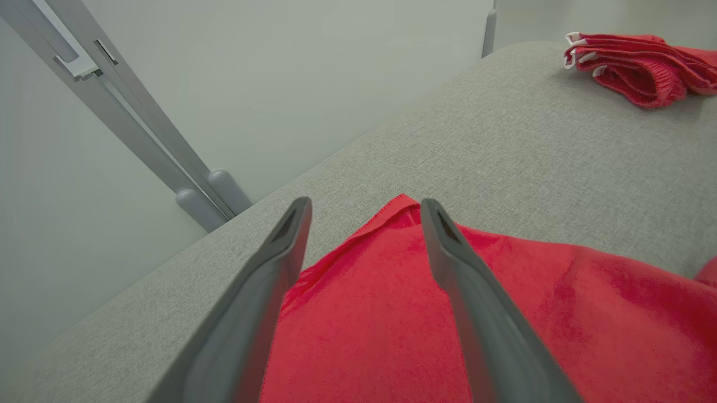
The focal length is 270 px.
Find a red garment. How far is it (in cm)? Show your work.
Position in the image: (646, 69)
Edges: (639, 105), (642, 35)
Size in the image = sqrt((642 - 639)^2 + (105 - 35)^2) = 70 px
True size: about 7.0 cm
Depth = focal length * true size / size in the image = 270 * 7.0 / 70 = 27.0 cm
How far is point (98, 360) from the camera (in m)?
0.199
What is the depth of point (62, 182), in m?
0.396
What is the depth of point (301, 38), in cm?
51.9
